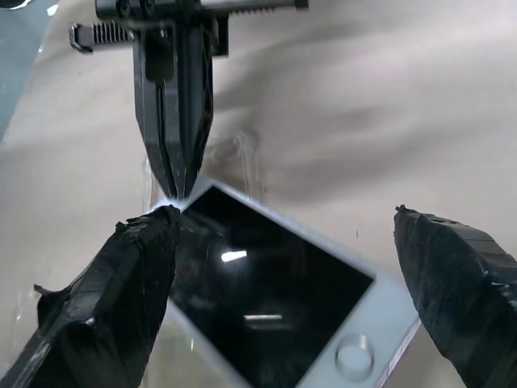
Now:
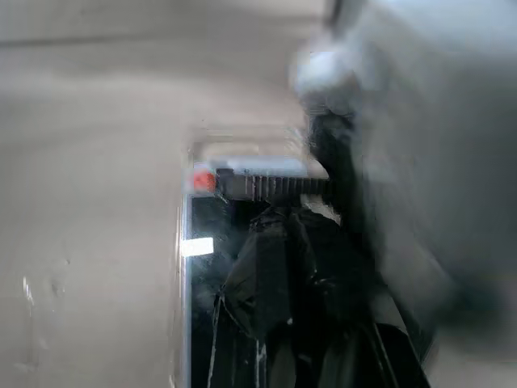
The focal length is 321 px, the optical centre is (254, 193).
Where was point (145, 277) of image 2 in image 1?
hidden
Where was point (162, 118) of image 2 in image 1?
[131, 141]
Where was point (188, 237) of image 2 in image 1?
hidden
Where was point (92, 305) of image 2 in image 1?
hidden
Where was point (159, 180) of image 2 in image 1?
[125, 193]
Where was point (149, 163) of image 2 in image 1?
[118, 180]
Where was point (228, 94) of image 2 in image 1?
hidden
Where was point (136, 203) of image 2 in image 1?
[106, 214]
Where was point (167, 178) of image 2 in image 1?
[132, 190]
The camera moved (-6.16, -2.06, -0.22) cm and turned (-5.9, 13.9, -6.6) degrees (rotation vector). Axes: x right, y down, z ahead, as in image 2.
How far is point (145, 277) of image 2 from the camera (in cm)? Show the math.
Match in image 1: hidden, so can't triangulate
Depth by eye ≈ 13.6 cm
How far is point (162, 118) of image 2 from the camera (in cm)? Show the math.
Match in image 1: (131, 141)
Lens distortion: small
Without the rotation = (131, 141) rotated by (5.9, -13.9, 6.6) degrees = (36, 75)
Shift in x = 36 - 162 = -126 px
Pixels from centre = 36 - 254 = -218 px
Depth = (focal length × move right - pixels from centre × move ahead) / shift = (321 × (-6.16) - (-218) × (-0.22)) / (-126) = (-1977.36 - 47.96) / (-126) = -2025.32 / (-126) = 16.1 cm
